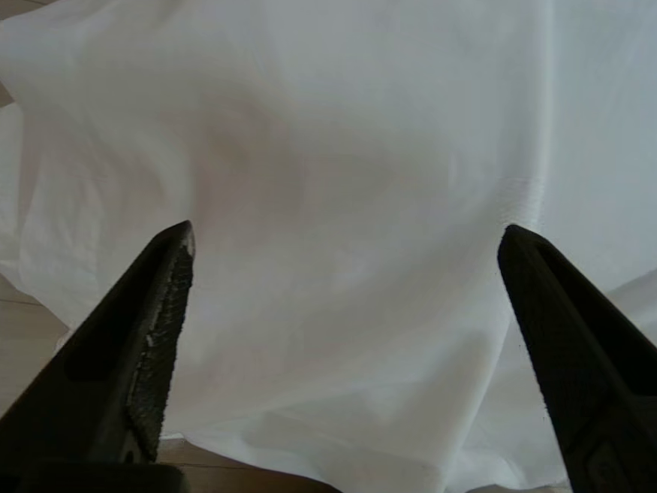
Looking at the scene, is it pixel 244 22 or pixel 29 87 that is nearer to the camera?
pixel 244 22

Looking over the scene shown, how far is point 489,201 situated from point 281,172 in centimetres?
6.5

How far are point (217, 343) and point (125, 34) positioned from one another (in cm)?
12.6

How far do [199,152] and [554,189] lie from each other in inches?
4.47

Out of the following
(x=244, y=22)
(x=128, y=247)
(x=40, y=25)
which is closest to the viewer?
(x=244, y=22)

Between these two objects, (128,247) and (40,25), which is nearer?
(40,25)

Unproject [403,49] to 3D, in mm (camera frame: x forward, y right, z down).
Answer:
(136, 20, -54)

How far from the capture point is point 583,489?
0.08 meters

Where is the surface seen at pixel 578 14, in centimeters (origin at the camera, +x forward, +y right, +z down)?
(13.1, 6.5, -6.0)

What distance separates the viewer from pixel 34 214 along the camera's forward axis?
0.23 metres

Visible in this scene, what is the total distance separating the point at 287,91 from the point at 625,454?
11.6 cm

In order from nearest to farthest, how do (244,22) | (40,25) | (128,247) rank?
1. (244,22)
2. (40,25)
3. (128,247)

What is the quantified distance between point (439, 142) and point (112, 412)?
113 mm

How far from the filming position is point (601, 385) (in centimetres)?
7.9

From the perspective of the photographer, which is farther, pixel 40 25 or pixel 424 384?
pixel 424 384

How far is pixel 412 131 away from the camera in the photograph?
0.14m

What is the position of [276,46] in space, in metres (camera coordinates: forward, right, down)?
(0.137, -0.014, -0.056)

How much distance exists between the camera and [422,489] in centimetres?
27.4

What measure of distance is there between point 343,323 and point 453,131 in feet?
0.27

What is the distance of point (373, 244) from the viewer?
0.17 m

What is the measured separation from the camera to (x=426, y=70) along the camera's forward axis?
0.449ft

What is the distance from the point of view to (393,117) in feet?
0.47

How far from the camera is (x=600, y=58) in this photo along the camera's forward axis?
13.4cm
